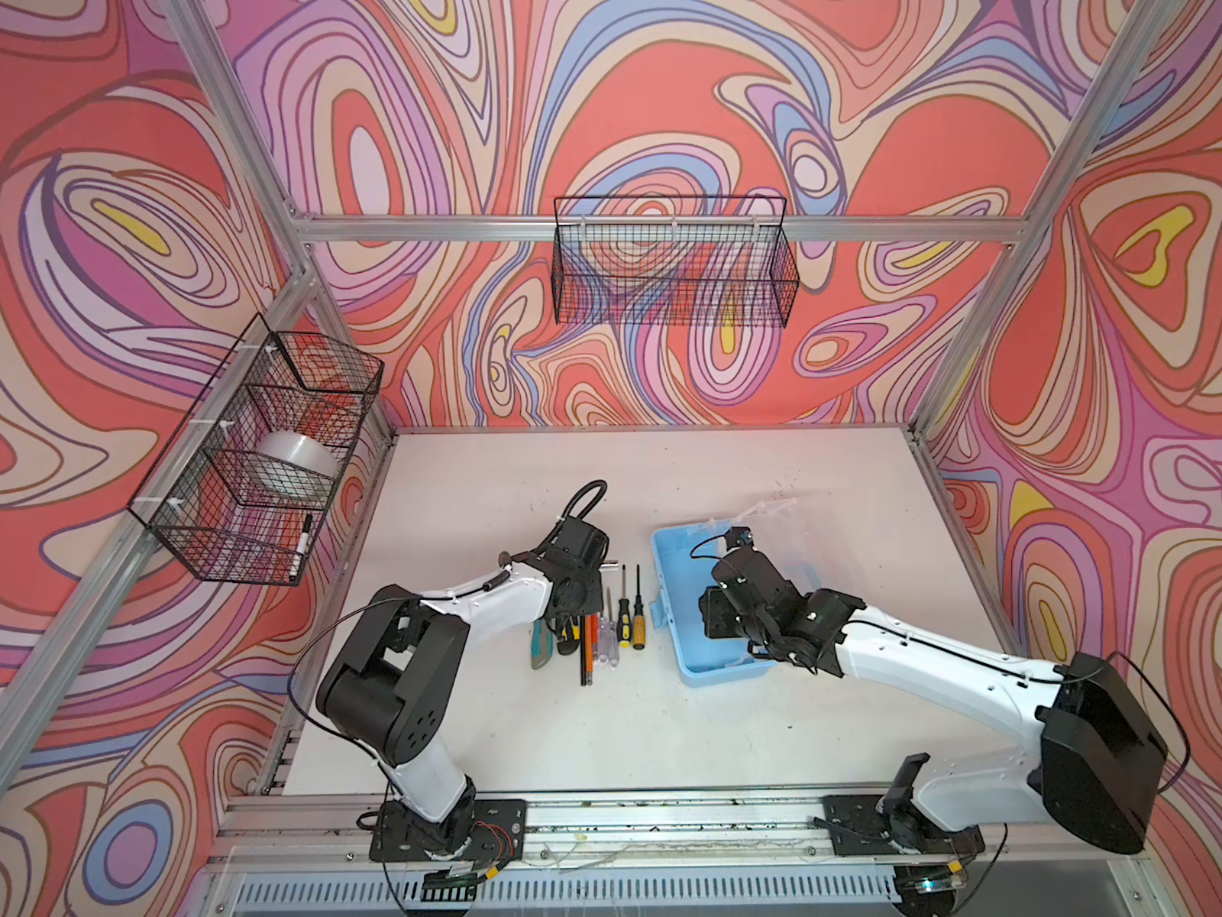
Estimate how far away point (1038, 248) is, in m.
0.931
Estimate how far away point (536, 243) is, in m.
0.971
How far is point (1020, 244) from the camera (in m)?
0.931
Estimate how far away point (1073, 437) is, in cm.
84.7
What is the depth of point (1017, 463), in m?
0.969
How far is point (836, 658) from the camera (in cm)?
57.0
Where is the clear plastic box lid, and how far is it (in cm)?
(791, 533), 95.8 cm
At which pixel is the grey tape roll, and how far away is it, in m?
(288, 465), 0.707 m
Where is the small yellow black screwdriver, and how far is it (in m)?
(624, 604), 0.957 m
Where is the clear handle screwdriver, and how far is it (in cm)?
(609, 632), 92.5 cm
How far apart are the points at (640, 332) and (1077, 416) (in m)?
0.733
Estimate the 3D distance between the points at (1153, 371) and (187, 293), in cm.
124.1
